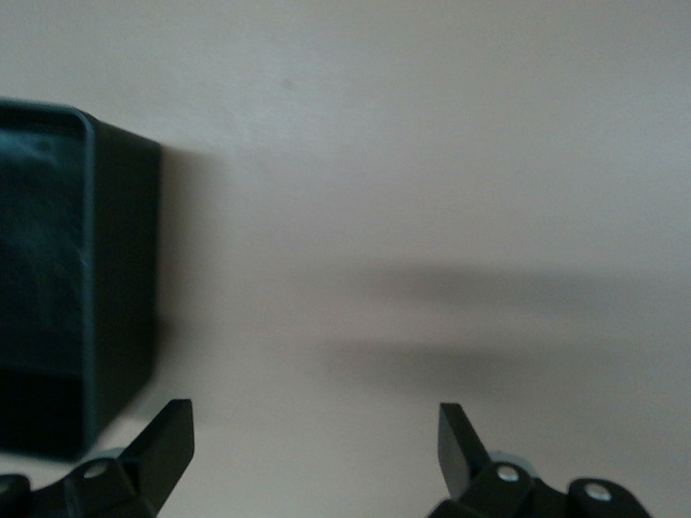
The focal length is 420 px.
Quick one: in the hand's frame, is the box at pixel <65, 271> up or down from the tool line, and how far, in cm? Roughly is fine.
up: 3 cm

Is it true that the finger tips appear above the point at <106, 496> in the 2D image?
yes

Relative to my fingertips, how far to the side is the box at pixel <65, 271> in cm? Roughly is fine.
left: 23 cm

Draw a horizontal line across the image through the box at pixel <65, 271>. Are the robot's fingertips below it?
yes

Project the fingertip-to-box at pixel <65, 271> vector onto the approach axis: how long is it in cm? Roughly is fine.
20 cm

